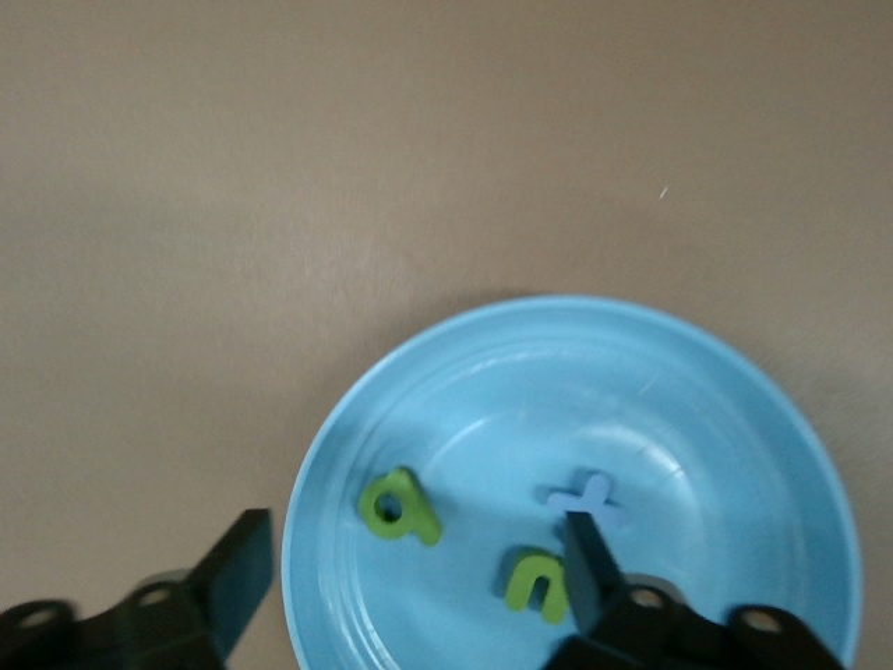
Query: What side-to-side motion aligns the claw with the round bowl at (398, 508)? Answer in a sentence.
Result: It's 0.010 meters to the left.
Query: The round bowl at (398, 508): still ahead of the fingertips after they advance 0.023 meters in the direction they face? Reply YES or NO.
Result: YES
